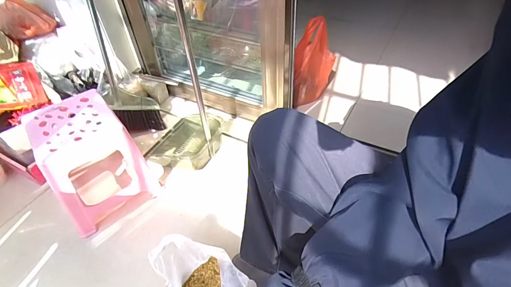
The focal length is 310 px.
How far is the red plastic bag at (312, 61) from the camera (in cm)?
126.2
